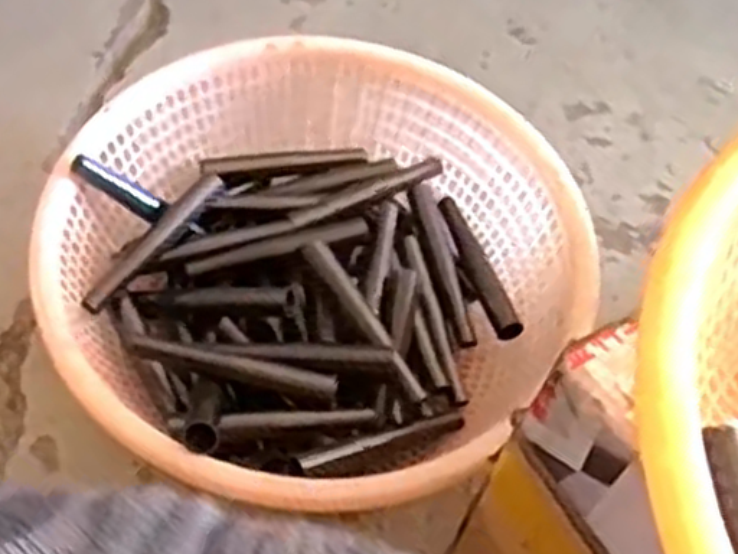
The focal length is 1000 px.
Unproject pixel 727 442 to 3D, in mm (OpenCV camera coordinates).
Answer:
(153, 71, 438)

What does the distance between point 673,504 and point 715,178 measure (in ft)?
0.461

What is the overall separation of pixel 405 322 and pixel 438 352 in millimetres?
34

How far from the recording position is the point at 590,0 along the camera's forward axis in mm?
1072

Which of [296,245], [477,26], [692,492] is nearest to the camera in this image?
[692,492]

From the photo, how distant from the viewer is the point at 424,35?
1.048 metres

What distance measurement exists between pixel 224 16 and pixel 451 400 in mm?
488

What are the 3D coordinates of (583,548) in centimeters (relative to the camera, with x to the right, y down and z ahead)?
(11.4, 14.5, 54.3)

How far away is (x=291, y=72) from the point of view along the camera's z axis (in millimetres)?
846

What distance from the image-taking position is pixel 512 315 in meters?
0.787

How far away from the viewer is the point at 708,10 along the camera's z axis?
1.115 meters

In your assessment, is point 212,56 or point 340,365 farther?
point 212,56

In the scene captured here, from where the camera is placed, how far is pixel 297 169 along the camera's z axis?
2.864 feet

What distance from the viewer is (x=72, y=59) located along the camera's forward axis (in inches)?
37.73

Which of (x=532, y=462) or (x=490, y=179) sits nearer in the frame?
(x=532, y=462)

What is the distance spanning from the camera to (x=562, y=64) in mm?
1025

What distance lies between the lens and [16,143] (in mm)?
897

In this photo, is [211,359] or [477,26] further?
[477,26]

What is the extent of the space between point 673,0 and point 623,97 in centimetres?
16.2

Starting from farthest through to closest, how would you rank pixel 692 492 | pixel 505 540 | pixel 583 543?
1. pixel 505 540
2. pixel 583 543
3. pixel 692 492

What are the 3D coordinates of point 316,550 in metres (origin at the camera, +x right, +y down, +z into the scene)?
(-0.011, 0.059, 0.214)

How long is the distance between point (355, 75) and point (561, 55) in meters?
0.281

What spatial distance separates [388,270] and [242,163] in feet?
0.541
